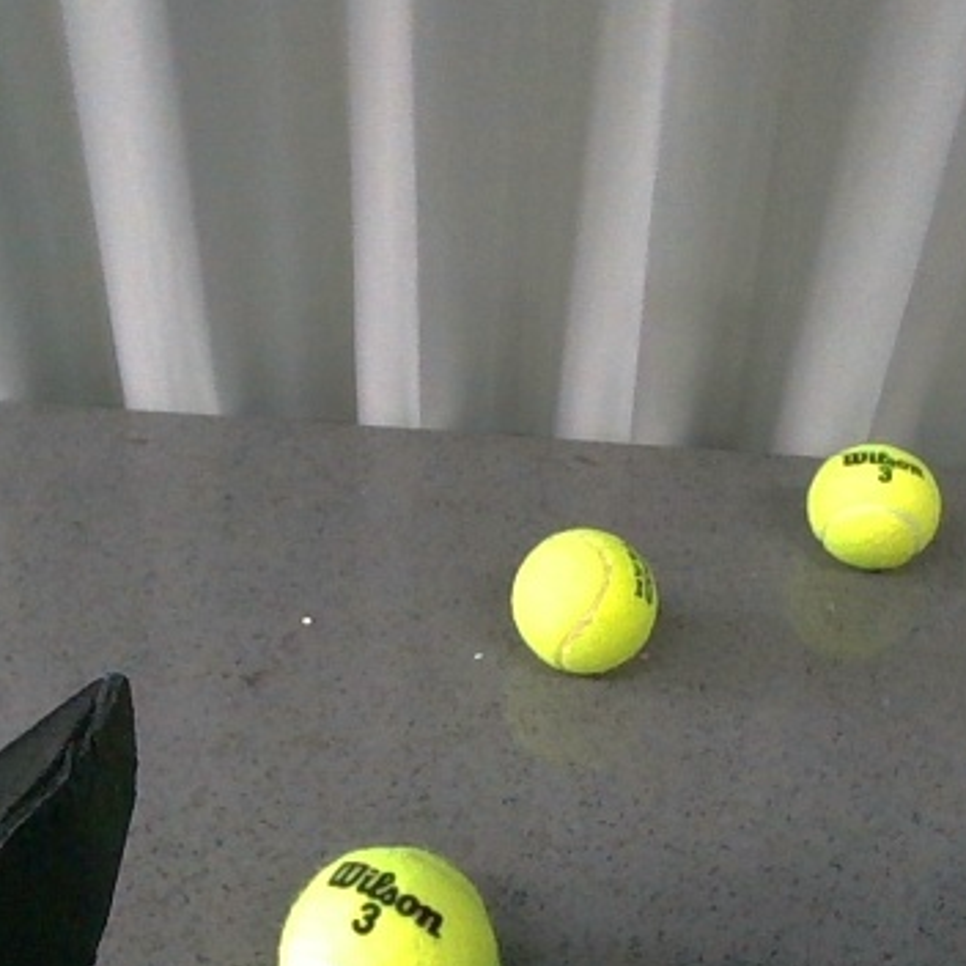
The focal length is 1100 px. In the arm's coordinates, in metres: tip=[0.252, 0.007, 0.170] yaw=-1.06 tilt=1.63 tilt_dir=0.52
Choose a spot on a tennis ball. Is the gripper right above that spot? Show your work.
Tennis ball: at (385, 942)
Where the gripper would land: below the image
Offset right in the image: about -0.029 m
Offset up in the image: about 0.148 m
Image right, in the arm's axes = (cos(yaw), sin(yaw)) = (cos(-1.06), sin(-1.06)) = (0.489, -0.872)
Image up, in the arm's axes = (-sin(yaw), cos(yaw)) = (0.872, 0.489)
Move = offset right * image right + offset up * image up = -0.029 * (0.489, -0.872) + 0.148 * (0.872, 0.489) = (0.115, 0.098) m
Target = tip + move = (0.252, 0.007) + (0.115, 0.098) = (0.367, 0.105) m
Distance to move = sqrt(0.115^2 + 0.098^2) = 0.151 m
Lined up (within 0.02 m)? 0.151 >= 0.02, so no
